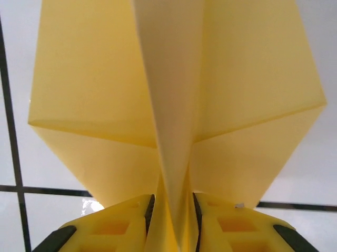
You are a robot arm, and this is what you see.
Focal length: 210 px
- So if I just push forward from here, do I pass within 2 cm of the plane located at column 173, row 94? Return a boolean.
- false
- If the end effector travels 4 cm straight along where it's pointed, does it stop short of the plane located at column 173, row 94? Return a boolean.
- false
